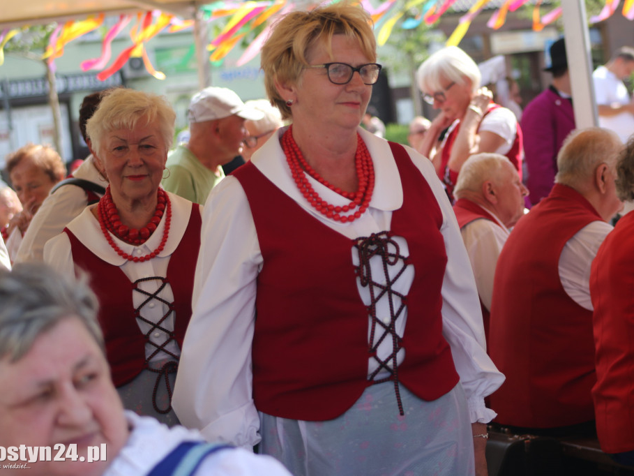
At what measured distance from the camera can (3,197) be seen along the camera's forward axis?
6287mm

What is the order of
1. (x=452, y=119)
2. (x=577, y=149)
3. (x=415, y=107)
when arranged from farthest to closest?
(x=415, y=107) > (x=452, y=119) > (x=577, y=149)

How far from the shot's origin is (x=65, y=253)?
2.34 meters

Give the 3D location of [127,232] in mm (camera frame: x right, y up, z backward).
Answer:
(-611, 19, -2418)

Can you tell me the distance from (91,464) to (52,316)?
0.21 m

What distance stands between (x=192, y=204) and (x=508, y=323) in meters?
1.32

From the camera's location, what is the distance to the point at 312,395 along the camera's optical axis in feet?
5.94

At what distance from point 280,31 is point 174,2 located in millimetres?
3747

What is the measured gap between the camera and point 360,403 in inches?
71.5

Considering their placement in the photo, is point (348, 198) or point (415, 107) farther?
point (415, 107)

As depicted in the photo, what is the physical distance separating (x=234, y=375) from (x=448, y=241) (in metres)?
0.69

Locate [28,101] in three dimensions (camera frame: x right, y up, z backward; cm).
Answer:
(-764, 362, -1997)

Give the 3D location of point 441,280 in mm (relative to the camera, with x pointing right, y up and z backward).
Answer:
(326, -110, -1944)

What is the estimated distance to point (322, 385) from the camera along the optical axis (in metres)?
1.81

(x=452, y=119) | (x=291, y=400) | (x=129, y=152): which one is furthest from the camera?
(x=452, y=119)

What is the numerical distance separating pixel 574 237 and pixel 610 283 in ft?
1.16

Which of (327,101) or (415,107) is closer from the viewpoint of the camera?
(327,101)

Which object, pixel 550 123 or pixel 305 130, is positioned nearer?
pixel 305 130

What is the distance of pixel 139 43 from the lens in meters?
6.00

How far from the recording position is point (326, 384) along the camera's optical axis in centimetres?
181

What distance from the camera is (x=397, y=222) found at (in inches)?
73.8

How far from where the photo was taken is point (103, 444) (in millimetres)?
1047

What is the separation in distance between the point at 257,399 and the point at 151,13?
4680 millimetres
